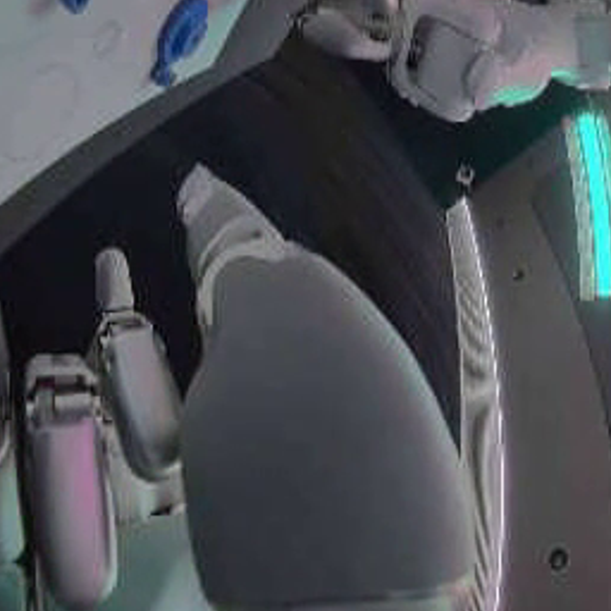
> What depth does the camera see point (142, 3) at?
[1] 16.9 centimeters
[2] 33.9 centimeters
1
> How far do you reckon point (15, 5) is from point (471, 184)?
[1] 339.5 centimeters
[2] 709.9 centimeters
1
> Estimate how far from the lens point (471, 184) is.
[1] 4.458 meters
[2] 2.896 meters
2
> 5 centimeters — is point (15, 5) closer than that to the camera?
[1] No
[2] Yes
1
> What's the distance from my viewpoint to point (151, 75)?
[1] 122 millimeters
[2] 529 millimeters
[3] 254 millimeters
3
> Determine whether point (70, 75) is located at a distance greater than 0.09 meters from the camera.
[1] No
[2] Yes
2
